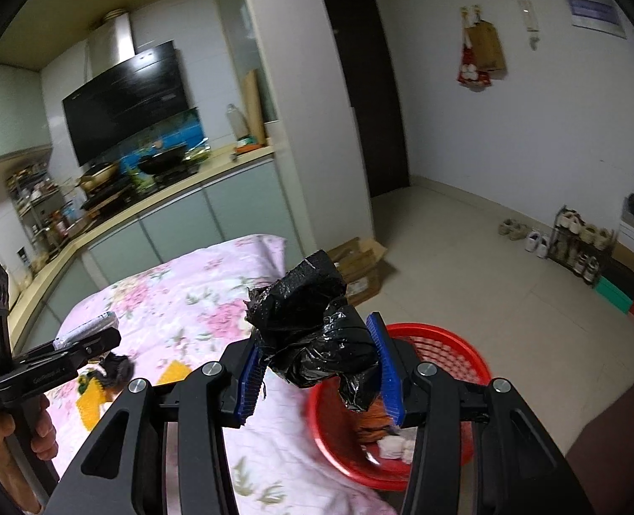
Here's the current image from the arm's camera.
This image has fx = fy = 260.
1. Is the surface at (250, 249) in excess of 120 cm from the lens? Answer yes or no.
no
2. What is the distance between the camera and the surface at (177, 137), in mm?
1404 mm
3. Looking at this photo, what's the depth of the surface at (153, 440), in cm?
5.0 cm
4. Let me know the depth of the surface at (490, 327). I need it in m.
0.934 m
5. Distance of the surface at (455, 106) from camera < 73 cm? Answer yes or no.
no
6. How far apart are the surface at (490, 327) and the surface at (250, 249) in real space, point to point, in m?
1.047 m
